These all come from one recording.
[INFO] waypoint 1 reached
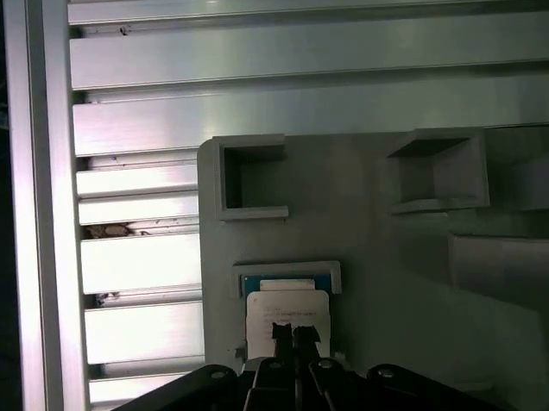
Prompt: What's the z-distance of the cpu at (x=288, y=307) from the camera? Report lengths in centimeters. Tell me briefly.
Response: About 17.6 cm.

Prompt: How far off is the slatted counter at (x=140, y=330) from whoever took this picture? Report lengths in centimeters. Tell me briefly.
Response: Somewhere near 19.4 cm.

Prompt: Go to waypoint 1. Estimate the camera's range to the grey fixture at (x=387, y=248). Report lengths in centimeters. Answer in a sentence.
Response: I'd say 19.3 cm.

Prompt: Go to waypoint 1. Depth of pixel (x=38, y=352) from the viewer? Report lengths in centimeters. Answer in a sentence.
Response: I'd estimate 19.0 cm.

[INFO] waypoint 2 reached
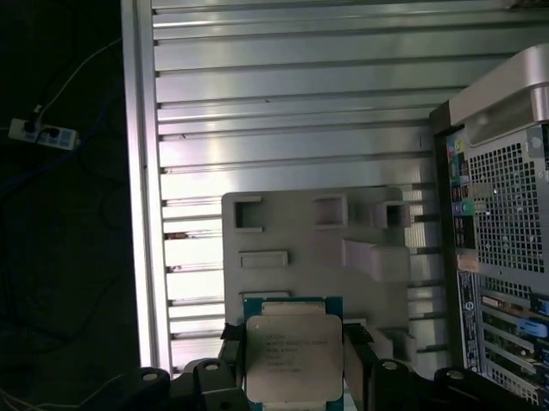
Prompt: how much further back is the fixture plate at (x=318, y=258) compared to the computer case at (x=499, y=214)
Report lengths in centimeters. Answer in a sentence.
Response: It's 8.2 cm deeper.

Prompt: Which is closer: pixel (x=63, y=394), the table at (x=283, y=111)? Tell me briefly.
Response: the table at (x=283, y=111)

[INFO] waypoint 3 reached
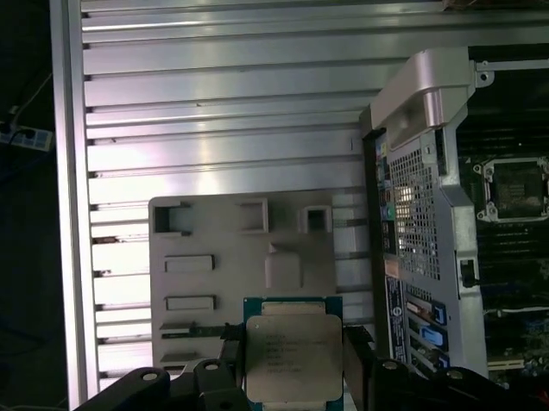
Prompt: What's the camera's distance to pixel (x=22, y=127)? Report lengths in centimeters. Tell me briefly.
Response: Around 119.4 cm.

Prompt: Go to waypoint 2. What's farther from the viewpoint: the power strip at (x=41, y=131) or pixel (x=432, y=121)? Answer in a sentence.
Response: It's the power strip at (x=41, y=131).

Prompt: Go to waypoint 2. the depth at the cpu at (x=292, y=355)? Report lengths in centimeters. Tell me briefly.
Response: 14.4 cm.

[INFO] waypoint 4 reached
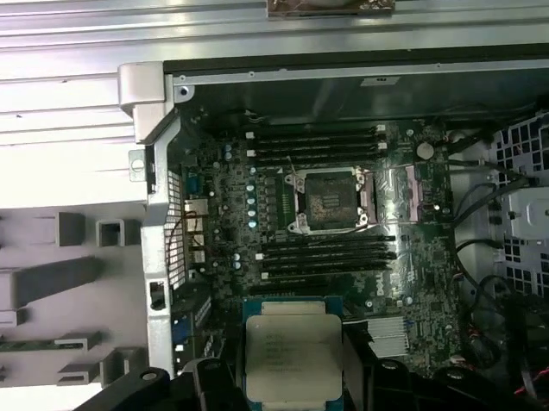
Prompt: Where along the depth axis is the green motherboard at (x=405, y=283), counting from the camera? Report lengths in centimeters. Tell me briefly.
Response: Around 39.4 cm.

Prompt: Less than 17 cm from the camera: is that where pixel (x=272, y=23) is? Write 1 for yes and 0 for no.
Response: 0

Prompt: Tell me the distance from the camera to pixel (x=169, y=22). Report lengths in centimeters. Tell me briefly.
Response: Around 42.2 cm.

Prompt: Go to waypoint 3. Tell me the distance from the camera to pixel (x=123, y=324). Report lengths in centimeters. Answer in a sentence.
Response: Its depth is about 40.2 cm.

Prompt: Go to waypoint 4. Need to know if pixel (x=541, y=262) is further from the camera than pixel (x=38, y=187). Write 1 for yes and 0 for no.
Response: 0

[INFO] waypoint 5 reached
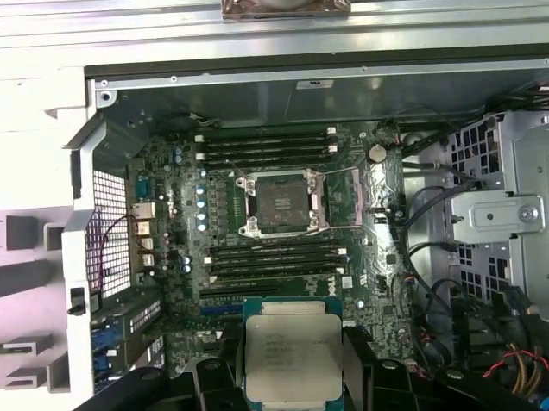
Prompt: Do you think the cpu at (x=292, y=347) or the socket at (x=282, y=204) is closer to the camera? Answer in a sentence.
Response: That would be the cpu.

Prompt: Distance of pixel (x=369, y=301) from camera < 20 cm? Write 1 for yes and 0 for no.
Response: 0

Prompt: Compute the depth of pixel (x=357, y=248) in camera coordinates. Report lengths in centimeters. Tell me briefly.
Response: About 39.4 cm from the camera.

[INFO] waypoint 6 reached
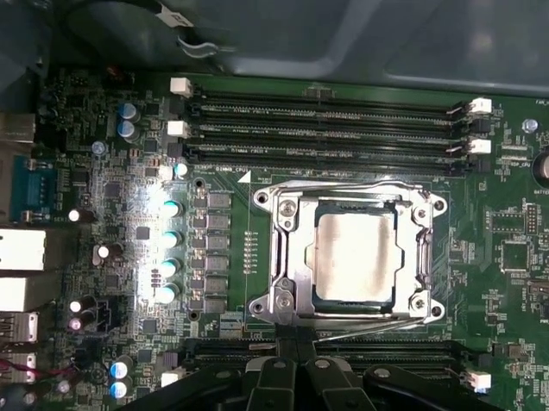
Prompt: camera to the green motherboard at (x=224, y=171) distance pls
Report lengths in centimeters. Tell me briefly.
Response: Roughly 17.6 cm from the viewpoint.

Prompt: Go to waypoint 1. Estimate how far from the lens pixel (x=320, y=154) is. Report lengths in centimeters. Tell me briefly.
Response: Looks like 19.5 cm.

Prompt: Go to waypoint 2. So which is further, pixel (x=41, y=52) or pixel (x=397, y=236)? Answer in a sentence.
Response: Pixel (x=41, y=52) is farther.

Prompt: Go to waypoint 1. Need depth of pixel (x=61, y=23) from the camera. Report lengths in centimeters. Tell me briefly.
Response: Roughly 20.2 cm from the viewpoint.

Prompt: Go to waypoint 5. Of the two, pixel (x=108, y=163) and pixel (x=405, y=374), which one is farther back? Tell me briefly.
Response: Probably pixel (x=108, y=163).

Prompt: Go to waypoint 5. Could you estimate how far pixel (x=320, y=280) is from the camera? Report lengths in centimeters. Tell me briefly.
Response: Depth: 39.1 cm.

